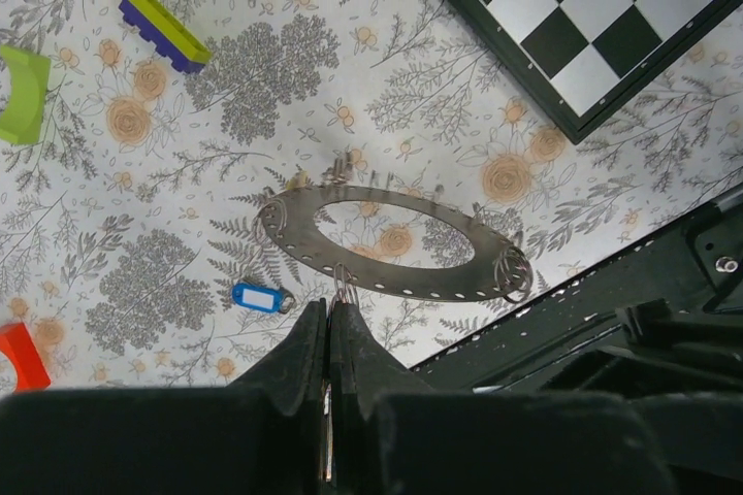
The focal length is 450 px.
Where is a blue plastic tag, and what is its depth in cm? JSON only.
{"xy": [259, 298], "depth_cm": 41.5}
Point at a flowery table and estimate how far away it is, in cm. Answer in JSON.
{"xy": [159, 205], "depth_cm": 40.3}
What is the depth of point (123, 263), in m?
0.425
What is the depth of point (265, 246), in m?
0.406
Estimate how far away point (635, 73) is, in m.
0.319
